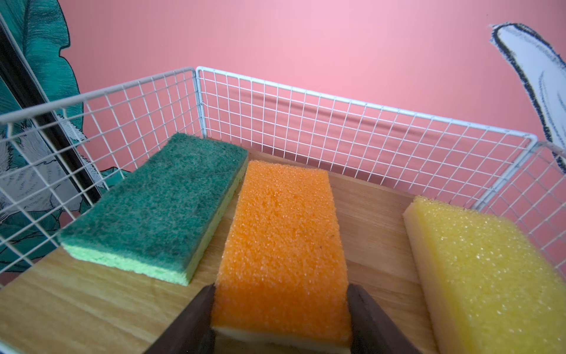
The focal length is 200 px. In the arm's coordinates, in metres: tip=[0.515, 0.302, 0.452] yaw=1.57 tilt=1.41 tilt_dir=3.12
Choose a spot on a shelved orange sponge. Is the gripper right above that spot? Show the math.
Shelved orange sponge: pixel (281, 280)
Spot straight below the gripper: (278, 296)
Error right in the image ≈ 0.001 m
Error up in the image ≈ 0.003 m
Image right, in the arm's axes = (cos(yaw), sin(yaw)) = (cos(1.57), sin(1.57)) = (0.001, 1.000)
Image up, in the arm's axes = (-sin(yaw), cos(yaw)) = (-1.000, 0.001)
Move = error right × image right + error up × image up = 0.001 × (0.001, 1.000) + 0.003 × (-1.000, 0.001) = (-0.003, 0.001) m
New position = tip + move = (0.515, 0.302) + (-0.003, 0.001) = (0.512, 0.303) m
Distance to move = √((-0.003)² + 0.001²) = 0.003 m
Lined up (within 0.02 m)? 0.003 < 0.02, so yes
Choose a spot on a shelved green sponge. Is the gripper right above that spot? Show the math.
Shelved green sponge: pixel (146, 230)
Spot straight below the gripper: (278, 296)
Error right in the image ≈ -0.074 m
Error up in the image ≈ 0.028 m
Image right, in the arm's axes = (cos(yaw), sin(yaw)) = (cos(1.57), sin(1.57)) = (0.001, 1.000)
Image up, in the arm's axes = (-sin(yaw), cos(yaw)) = (-1.000, 0.001)
Move = error right × image right + error up × image up = -0.074 × (0.001, 1.000) + 0.028 × (-1.000, 0.001) = (-0.028, -0.074) m
New position = tip + move = (0.515, 0.302) + (-0.028, -0.074) = (0.487, 0.228) m
Distance to move = √((-0.028)² + (-0.074)²) = 0.079 m
Lined up (within 0.02 m)? 0.079 ≥ 0.02, so no
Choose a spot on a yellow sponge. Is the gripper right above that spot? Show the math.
Yellow sponge: pixel (494, 289)
Spot straight below the gripper: (278, 296)
Error right in the image ≈ 0.113 m
Error up in the image ≈ 0.005 m
Image right, in the arm's axes = (cos(yaw), sin(yaw)) = (cos(1.57), sin(1.57)) = (0.001, 1.000)
Image up, in the arm's axes = (-sin(yaw), cos(yaw)) = (-1.000, 0.001)
Move = error right × image right + error up × image up = 0.113 × (0.001, 1.000) + 0.005 × (-1.000, 0.001) = (-0.005, 0.113) m
New position = tip + move = (0.515, 0.302) + (-0.005, 0.113) = (0.510, 0.415) m
Distance to move = √((-0.005)² + 0.113²) = 0.113 m
Lined up (within 0.02 m)? 0.113 ≥ 0.02, so no
